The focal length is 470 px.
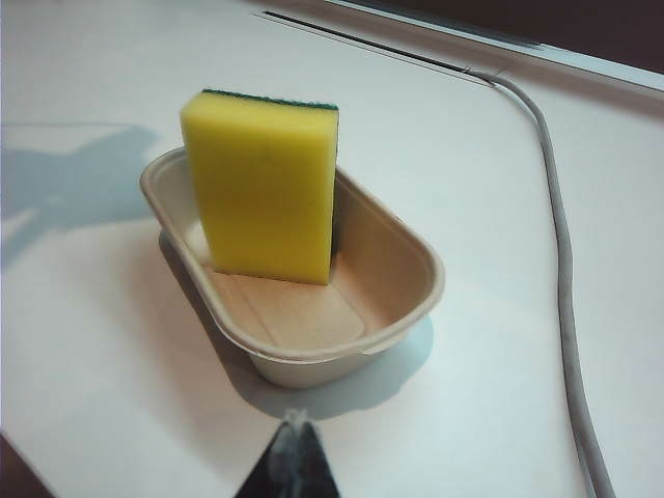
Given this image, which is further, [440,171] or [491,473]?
[440,171]

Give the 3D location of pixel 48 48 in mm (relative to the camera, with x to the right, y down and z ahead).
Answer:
(-339, -233, 553)

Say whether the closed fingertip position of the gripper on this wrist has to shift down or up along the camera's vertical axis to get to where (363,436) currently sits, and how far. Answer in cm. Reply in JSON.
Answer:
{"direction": "down", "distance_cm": 4.7}

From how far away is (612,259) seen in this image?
1.054 feet

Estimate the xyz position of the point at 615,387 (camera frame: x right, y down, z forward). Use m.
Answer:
(0.141, 0.071, 0.241)

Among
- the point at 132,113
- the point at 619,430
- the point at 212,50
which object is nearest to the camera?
the point at 619,430

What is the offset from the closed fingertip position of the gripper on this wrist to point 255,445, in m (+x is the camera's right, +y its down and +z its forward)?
(-0.027, 0.048, 0.109)

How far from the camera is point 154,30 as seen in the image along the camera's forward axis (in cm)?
62.7

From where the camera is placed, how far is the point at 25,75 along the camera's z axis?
0.49 meters

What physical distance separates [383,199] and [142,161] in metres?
0.19

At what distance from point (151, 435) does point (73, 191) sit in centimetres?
21.0

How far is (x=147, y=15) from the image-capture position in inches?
26.73

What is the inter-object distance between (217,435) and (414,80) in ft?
1.53

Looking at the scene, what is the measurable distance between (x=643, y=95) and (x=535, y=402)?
0.50 metres

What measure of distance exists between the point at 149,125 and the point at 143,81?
104 mm

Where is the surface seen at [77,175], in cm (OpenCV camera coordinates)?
(-19.5, -5.4, 35.4)

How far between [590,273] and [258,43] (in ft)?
1.64

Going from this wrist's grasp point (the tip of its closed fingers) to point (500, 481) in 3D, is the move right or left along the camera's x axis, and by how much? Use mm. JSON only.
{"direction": "right", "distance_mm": 78}

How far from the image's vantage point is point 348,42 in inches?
25.54

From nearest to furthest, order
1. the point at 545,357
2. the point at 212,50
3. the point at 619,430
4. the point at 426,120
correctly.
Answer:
the point at 619,430, the point at 545,357, the point at 426,120, the point at 212,50

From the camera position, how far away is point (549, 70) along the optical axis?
61.2cm

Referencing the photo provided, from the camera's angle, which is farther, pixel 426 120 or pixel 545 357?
pixel 426 120

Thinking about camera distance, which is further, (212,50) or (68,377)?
(212,50)

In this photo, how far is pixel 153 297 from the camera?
0.874ft

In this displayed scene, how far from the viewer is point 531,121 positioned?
48.7 cm

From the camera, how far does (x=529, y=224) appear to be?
1.135ft

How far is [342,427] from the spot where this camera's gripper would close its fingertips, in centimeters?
12.7
